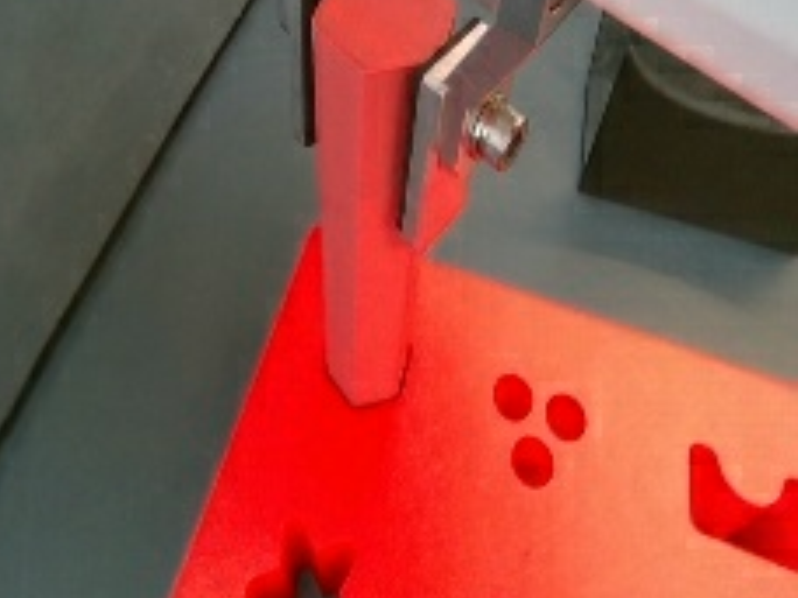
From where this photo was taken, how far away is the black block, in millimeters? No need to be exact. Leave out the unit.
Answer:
280
